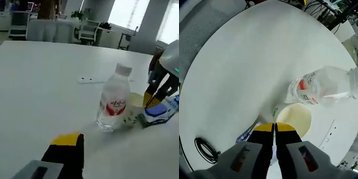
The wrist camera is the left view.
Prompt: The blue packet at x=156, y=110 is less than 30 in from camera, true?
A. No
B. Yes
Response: B

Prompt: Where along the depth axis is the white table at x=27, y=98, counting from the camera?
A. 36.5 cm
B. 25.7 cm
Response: A

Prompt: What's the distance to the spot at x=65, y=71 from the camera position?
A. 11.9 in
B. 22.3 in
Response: B

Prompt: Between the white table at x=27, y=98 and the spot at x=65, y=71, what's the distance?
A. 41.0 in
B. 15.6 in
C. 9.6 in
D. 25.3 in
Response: C

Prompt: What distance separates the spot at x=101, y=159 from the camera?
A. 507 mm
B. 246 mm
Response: B

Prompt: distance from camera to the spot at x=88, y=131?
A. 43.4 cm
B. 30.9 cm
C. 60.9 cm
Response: B

